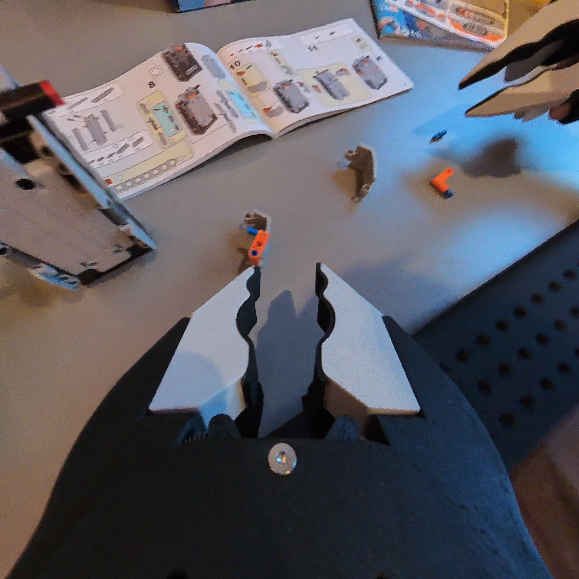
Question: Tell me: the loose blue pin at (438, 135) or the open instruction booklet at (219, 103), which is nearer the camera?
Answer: open instruction booklet

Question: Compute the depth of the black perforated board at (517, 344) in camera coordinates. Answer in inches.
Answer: 7.0

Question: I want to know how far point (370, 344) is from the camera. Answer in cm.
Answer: 8.2

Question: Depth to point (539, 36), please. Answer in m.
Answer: 0.185

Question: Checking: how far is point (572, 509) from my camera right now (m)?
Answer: 0.168

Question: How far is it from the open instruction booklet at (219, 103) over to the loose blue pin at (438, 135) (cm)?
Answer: 22.3

